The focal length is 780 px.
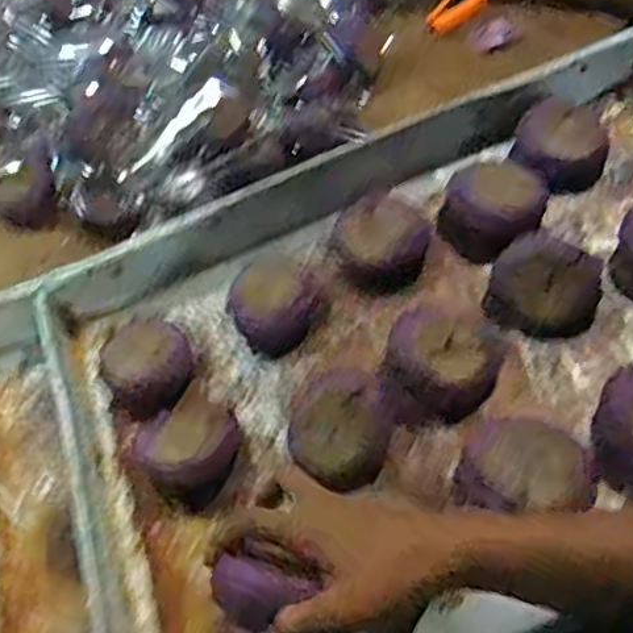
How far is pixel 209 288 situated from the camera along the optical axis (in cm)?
71.9

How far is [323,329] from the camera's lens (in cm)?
67.9

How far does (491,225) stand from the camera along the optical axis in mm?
683

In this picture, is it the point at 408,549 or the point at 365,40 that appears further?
the point at 365,40

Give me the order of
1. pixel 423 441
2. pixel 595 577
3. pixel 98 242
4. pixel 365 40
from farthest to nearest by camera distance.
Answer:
pixel 365 40, pixel 98 242, pixel 423 441, pixel 595 577

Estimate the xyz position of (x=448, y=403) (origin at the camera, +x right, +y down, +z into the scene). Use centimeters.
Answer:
(10.1, 6.5, 60.9)

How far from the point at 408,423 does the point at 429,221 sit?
19.4cm

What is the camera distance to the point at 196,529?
0.600m

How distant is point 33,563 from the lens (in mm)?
620

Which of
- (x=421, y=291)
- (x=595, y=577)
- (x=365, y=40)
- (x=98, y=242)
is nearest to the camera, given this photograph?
(x=595, y=577)

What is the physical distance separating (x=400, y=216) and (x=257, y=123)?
10.24 inches

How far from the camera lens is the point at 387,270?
0.686m

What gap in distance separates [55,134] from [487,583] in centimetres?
66.3

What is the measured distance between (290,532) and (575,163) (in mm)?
431

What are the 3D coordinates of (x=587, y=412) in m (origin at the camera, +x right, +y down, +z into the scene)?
(0.201, 0.069, 0.589)

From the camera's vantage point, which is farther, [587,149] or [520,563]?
[587,149]

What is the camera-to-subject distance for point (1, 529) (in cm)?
63.0

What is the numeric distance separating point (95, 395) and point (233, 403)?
118 millimetres

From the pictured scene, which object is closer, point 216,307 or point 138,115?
point 216,307

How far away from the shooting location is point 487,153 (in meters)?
0.730

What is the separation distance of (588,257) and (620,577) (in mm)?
292

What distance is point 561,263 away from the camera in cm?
65.0

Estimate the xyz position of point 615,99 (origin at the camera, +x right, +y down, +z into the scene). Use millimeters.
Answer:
(294, -214, 746)
